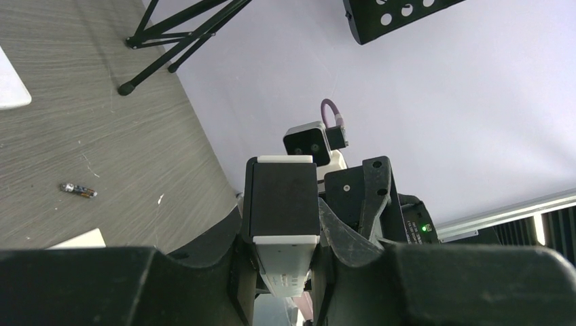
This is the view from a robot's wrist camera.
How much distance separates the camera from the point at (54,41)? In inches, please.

16.5 inches.

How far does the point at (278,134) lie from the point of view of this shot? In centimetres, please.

79.4 centimetres.

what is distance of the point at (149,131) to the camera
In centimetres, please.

56.2 centimetres.

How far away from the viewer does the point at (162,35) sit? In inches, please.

21.8 inches.

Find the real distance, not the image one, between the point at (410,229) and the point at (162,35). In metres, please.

0.544 metres.

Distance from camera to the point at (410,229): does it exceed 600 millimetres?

No.

